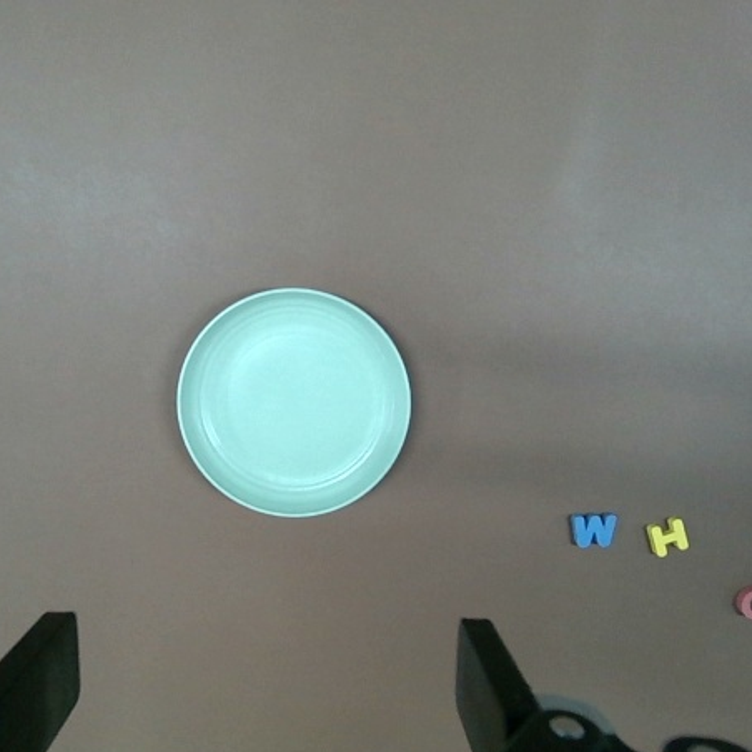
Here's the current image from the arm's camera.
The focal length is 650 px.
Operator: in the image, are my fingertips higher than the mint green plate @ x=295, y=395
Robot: no
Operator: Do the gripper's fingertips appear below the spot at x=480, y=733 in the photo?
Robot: no
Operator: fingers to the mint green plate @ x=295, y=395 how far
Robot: 41.3cm
